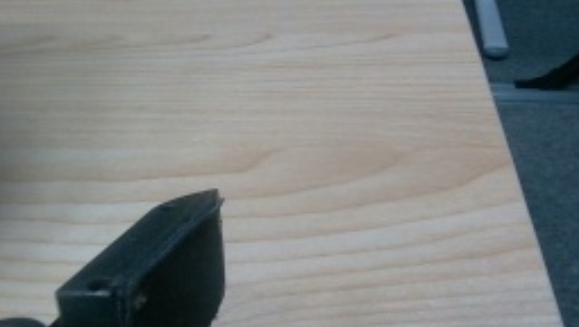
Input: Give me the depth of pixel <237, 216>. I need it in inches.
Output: About 6.8 in from the camera.
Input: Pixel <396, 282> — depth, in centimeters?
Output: Somewhere near 14.4 cm.
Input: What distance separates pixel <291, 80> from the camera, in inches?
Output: Pixel <291, 80> sits about 9.4 in away.
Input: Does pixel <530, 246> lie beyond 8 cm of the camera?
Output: yes
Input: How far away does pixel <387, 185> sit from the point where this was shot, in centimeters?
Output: Maybe 17.6 cm.
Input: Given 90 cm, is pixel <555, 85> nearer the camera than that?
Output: no
